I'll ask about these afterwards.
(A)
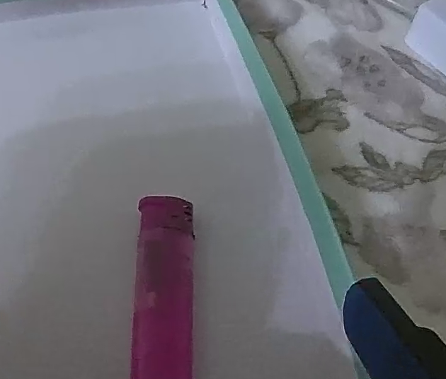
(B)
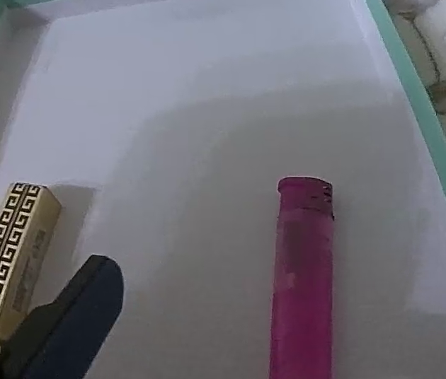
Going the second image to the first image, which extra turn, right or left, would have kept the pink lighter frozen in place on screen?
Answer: Left
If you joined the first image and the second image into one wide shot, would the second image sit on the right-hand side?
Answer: No
